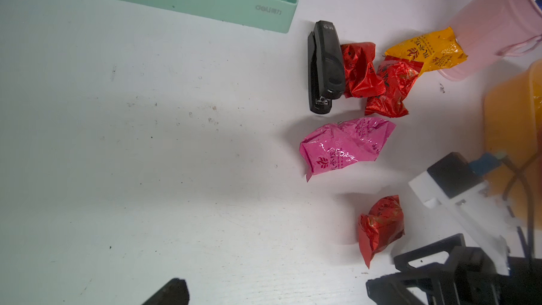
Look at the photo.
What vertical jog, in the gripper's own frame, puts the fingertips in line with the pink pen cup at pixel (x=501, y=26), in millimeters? For the arm to point straight at the pink pen cup at pixel (x=501, y=26), its up/down shift in the end effector's frame is 129 millimeters up.
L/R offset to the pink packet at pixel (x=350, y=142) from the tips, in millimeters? To line the gripper up with the pink packet at pixel (x=350, y=142), it needs to move 73 millimeters right.
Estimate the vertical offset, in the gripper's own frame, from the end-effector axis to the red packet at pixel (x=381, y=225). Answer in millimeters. In gripper coordinates, the vertical correction needed to align with the red packet at pixel (x=381, y=225) is 64 millimeters down.
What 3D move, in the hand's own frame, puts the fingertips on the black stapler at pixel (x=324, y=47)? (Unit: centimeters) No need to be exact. The fingertips will meet the black stapler at pixel (x=324, y=47) after a gripper-frame move of 5 centimeters right, 10 centimeters up and 22 centimeters forward.
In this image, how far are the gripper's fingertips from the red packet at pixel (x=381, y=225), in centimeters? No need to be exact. The red packet at pixel (x=381, y=225) sits 17 centimeters from the gripper's fingertips.
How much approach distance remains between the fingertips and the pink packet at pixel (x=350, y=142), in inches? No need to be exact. In the gripper's forward direction, the gap from the tips to the pink packet at pixel (x=350, y=142) measures 6 inches.
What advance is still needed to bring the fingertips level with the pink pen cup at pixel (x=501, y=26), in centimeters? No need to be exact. Depth-wise, along the approach, the pink pen cup at pixel (x=501, y=26) lies in front of the fingers by 24 centimeters.
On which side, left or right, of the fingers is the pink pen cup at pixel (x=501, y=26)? To center on the pink pen cup at pixel (x=501, y=26), the arm must translate right.
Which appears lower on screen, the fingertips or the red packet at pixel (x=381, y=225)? In the photo, the fingertips appear lower than the red packet at pixel (x=381, y=225).
